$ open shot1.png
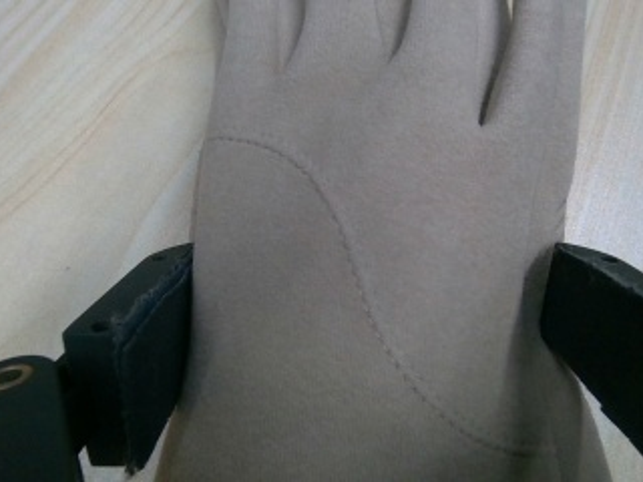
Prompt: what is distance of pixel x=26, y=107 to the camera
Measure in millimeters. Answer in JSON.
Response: {"estimate_mm": 127}

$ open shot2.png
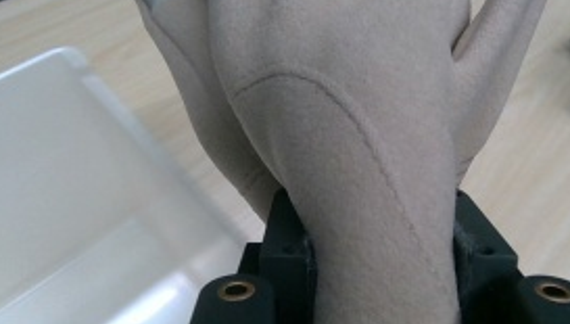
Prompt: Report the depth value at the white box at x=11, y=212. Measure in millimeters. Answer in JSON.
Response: {"estimate_mm": 244}

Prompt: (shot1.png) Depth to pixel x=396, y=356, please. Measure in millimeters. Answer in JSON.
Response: {"estimate_mm": 82}

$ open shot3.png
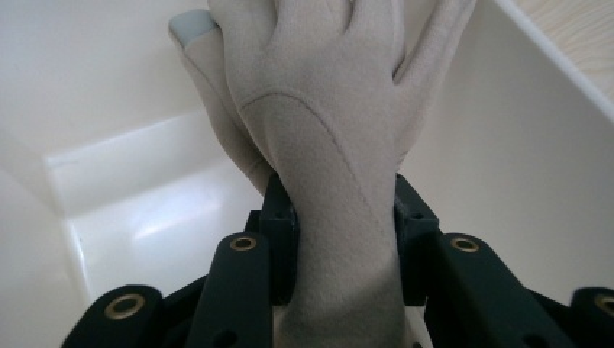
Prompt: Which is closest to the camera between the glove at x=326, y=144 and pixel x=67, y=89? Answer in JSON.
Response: {"estimate": "glove at x=326, y=144"}

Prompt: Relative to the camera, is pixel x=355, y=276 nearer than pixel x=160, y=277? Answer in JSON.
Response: {"estimate": true}

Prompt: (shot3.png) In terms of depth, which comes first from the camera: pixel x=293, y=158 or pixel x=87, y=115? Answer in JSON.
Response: {"estimate": "pixel x=293, y=158"}

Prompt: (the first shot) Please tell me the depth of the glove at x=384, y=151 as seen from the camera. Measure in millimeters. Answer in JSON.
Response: {"estimate_mm": 97}

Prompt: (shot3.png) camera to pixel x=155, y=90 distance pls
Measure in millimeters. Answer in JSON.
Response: {"estimate_mm": 220}

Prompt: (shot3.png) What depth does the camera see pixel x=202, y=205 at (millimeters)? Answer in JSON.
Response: {"estimate_mm": 221}

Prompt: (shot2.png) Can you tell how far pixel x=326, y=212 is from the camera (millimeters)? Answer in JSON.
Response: {"estimate_mm": 81}

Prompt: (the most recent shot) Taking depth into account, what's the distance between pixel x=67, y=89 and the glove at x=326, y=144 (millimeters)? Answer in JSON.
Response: {"estimate_mm": 193}

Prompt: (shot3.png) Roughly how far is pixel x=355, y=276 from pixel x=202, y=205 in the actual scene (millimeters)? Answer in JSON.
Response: {"estimate_mm": 167}

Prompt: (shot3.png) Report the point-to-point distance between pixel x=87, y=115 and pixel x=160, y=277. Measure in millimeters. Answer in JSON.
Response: {"estimate_mm": 122}

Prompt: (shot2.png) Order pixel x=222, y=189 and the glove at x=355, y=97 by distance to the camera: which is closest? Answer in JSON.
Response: {"estimate": "glove at x=355, y=97"}

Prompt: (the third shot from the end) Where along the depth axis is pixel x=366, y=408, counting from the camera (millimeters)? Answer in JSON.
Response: {"estimate_mm": 79}

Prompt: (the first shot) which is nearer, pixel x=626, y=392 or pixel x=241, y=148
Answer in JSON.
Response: {"estimate": "pixel x=626, y=392"}

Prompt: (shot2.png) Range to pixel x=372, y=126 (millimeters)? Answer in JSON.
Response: {"estimate_mm": 81}

